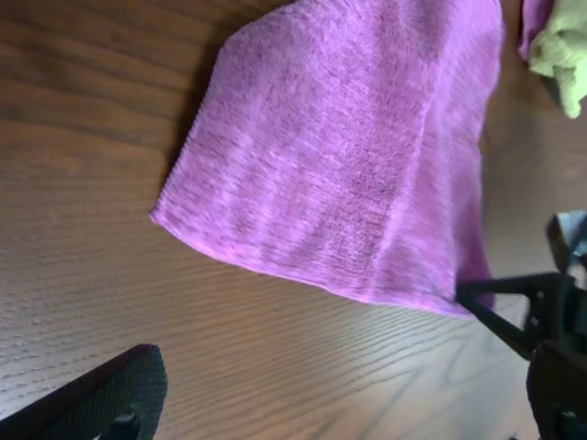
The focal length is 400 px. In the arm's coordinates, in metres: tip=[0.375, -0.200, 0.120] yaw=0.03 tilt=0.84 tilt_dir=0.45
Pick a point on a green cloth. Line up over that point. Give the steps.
Green cloth: pixel (579, 49)
Spot straight below the gripper: (140, 261)
Offset right in the picture: about 0.414 m
Offset up in the picture: about 0.165 m
Picture right, in the arm's axes = (cos(yaw), sin(yaw)) = (cos(0.03), sin(0.03)) = (1.000, 0.030)
Picture up, in the arm's axes = (-sin(yaw), cos(yaw)) = (-0.030, 1.000)
Move = offset right * picture right + offset up * picture up = 0.414 * (1.000, 0.030) + 0.165 * (-0.030, 1.000) = (0.409, 0.177) m
Goal = tip + move = (0.375, -0.200) + (0.409, 0.177) = (0.784, -0.023) m
Distance to move = sqrt(0.409^2 + 0.177^2) = 0.446 m
Lined up already (within 0.02 m)? 0.446 >= 0.02, so no
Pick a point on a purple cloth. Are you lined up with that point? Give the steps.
Purple cloth: pixel (321, 191)
Spot straight below the gripper: (140, 261)
Offset right in the picture: about 0.102 m
Offset up in the picture: about 0.029 m
Picture right, in the arm's axes = (cos(yaw), sin(yaw)) = (cos(0.03), sin(0.03)) = (1.000, 0.030)
Picture up, in the arm's axes = (-sin(yaw), cos(yaw)) = (-0.030, 1.000)
Move = offset right * picture right + offset up * picture up = 0.102 * (1.000, 0.030) + 0.029 * (-0.030, 1.000) = (0.101, 0.032) m
Goal = tip + move = (0.375, -0.200) + (0.101, 0.032) = (0.476, -0.168) m
Distance to move = sqrt(0.101^2 + 0.032^2) = 0.106 m
Lined up (within 0.02 m)? 0.106 >= 0.02, so no
